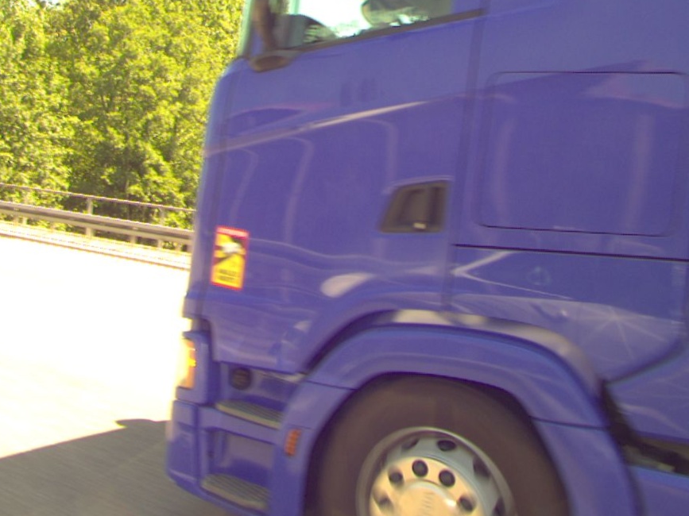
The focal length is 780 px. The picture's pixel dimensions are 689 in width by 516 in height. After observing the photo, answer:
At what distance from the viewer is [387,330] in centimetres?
303

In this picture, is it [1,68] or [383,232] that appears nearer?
[383,232]

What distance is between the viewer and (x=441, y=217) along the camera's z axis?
9.62ft

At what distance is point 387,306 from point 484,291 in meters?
0.37

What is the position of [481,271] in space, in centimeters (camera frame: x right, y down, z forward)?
(49, 4, 284)

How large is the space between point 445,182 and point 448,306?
1.45 ft

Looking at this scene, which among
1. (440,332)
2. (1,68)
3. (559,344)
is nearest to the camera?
(559,344)

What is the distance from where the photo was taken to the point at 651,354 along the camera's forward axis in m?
2.56

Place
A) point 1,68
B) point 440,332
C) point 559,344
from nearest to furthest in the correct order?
point 559,344 → point 440,332 → point 1,68

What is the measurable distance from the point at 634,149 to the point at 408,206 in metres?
0.82

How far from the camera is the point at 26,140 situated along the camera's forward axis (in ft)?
102

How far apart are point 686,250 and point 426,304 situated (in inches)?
35.0

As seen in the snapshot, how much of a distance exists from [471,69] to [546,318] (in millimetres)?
902

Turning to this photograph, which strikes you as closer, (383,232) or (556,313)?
(556,313)

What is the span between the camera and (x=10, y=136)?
1208 inches

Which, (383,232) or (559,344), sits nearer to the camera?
(559,344)

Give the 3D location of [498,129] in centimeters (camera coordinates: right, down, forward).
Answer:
(55, -44, 282)

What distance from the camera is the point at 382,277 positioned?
305 centimetres

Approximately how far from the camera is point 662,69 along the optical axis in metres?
2.54

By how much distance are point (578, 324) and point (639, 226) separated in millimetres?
365

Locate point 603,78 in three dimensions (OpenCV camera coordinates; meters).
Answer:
(0.86, -0.58, 2.63)

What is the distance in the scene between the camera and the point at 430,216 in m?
2.94

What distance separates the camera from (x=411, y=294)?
9.72 feet
